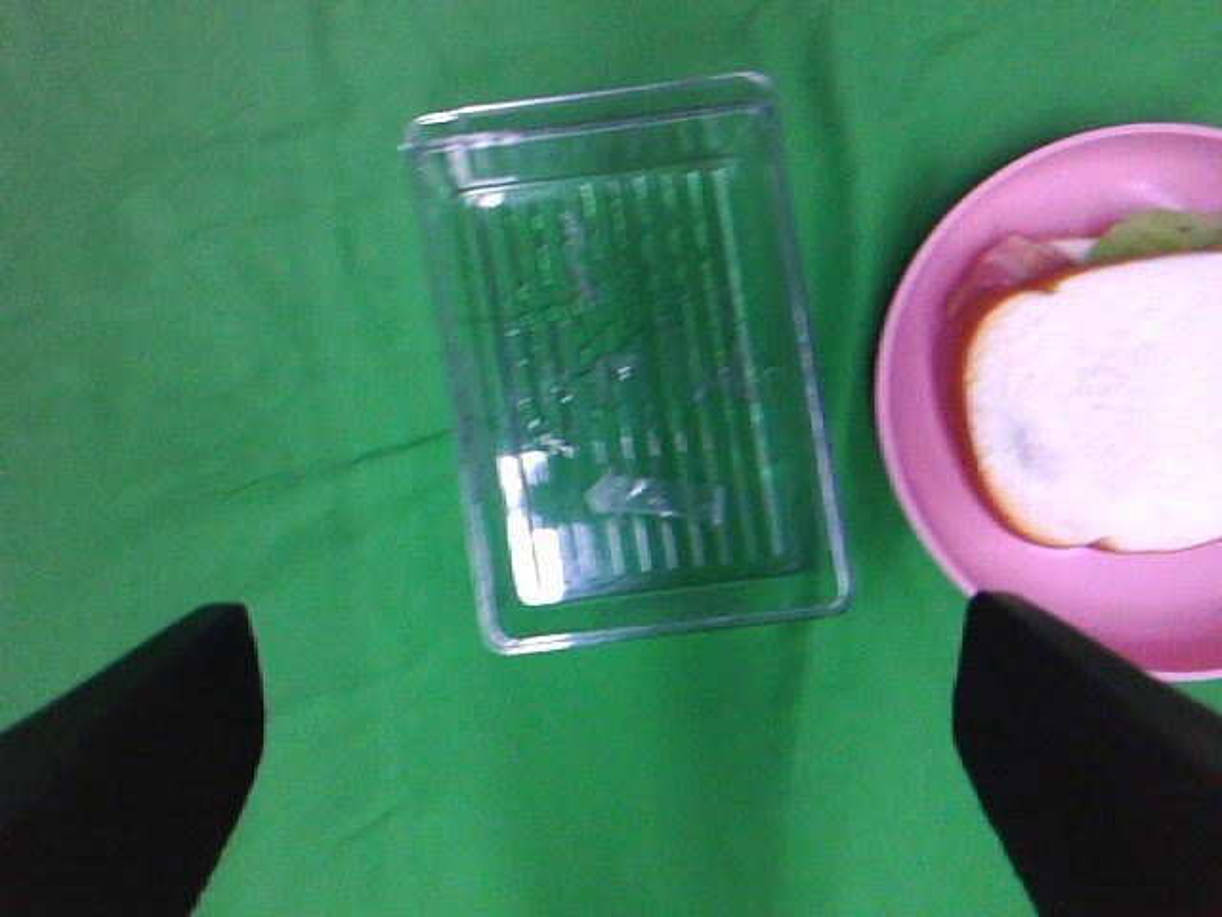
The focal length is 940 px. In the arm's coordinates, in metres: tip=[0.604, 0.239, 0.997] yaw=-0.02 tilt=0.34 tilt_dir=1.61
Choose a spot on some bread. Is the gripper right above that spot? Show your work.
Bread: at (1093, 362)
Where the gripper would land: (605, 480)
Gap right in the image: about 0.179 m
Gap up in the image: about 0.051 m
Image right, in the arm's axes = (cos(yaw), sin(yaw)) = (cos(-0.02), sin(-0.02)) = (1.000, -0.020)
Image up, in the arm's axes = (-sin(yaw), cos(yaw)) = (0.020, 1.000)
Move = gap right * image right + gap up * image up = 0.179 * (1.000, -0.020) + 0.051 * (0.020, 1.000) = (0.180, 0.047) m
Goal = tip + move = (0.604, 0.239) + (0.180, 0.047) = (0.784, 0.286) m
Length of the move = sqrt(0.180^2 + 0.047^2) = 0.186 m
Lined up (within 0.02 m)? 0.186 >= 0.02, so no
